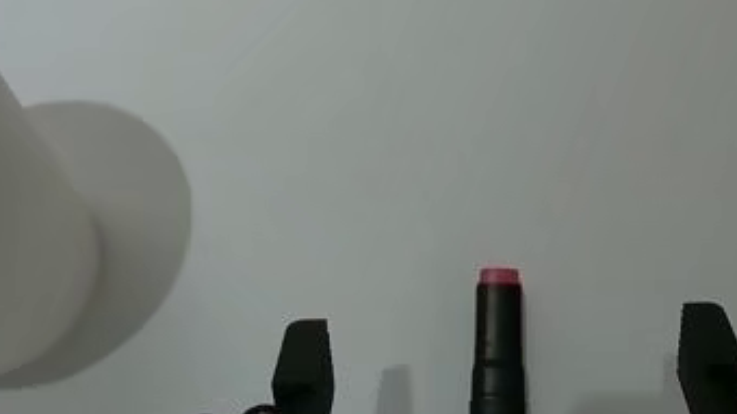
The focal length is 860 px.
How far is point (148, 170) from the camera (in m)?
0.334
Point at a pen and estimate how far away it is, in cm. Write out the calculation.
Location: (490, 402)
Edges: (471, 391), (525, 391)
Size in pixels = 525 − 471 = 54 px
True size ≈ 1.8 cm
Depth = focal length × true size / size in pixels = 860 × 1.8 / 54 = 28.7 cm
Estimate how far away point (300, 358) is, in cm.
16.1
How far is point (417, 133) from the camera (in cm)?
34.4
